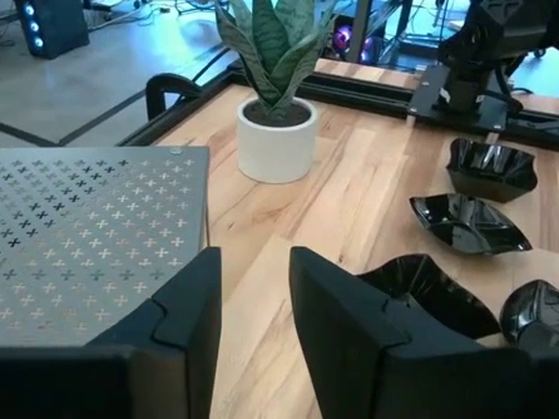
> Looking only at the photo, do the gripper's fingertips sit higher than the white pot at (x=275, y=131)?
no
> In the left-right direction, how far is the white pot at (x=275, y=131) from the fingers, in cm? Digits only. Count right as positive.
+4.9
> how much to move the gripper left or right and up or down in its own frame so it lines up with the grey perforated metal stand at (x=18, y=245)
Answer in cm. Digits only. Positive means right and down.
-12.5, +4.8
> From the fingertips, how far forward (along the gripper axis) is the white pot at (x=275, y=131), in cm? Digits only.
35.4
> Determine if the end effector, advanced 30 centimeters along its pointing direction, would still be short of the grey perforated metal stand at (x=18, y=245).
no
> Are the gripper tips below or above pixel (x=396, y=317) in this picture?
above
